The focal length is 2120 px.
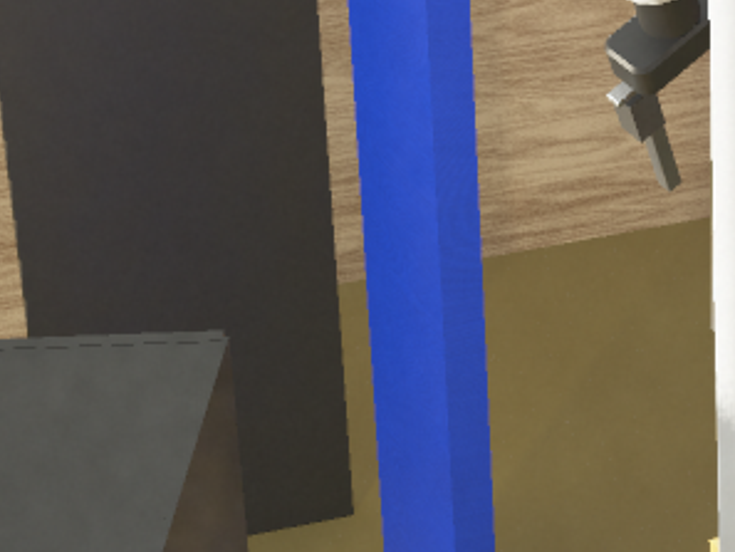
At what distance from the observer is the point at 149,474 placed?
1.033 metres

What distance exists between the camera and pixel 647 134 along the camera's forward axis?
1.420m

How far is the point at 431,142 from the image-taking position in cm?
273.6

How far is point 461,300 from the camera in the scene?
2.816m

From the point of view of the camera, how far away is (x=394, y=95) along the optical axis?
2876mm

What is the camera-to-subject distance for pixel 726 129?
1.039 m

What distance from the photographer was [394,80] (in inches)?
112.76

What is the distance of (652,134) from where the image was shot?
1.431 meters
